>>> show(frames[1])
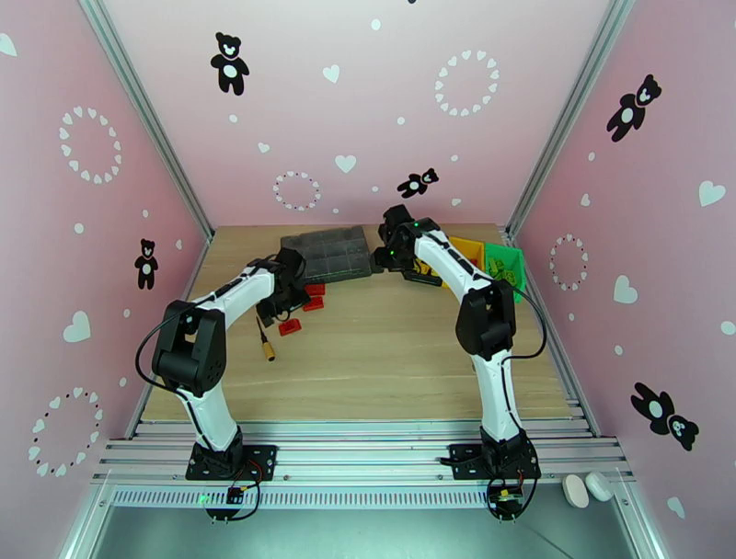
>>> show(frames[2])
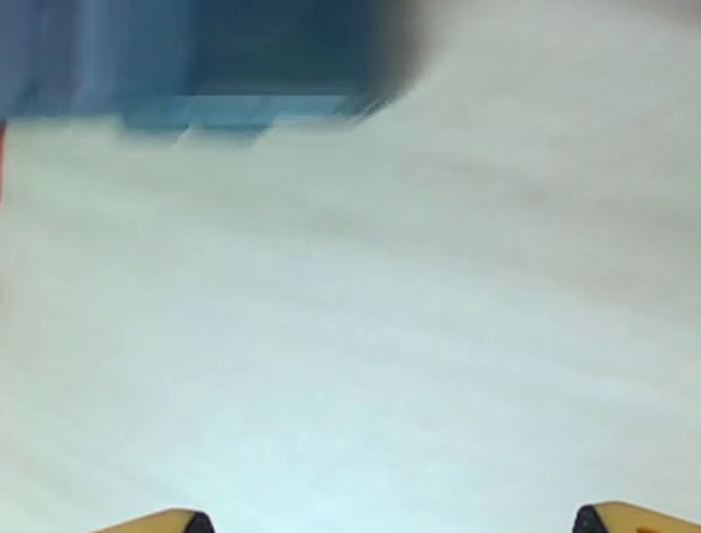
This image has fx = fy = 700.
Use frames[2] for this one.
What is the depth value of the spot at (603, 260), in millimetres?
189 millimeters
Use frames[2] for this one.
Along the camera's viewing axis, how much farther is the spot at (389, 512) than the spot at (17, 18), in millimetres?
59 millimeters
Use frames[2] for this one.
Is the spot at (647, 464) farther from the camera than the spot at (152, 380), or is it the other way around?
the spot at (152, 380)
